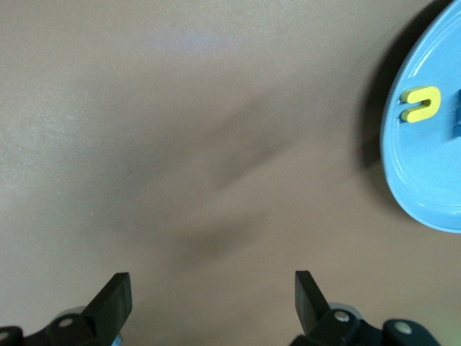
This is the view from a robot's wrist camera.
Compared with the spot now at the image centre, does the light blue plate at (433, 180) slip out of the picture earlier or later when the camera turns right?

later

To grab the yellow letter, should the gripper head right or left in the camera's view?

right

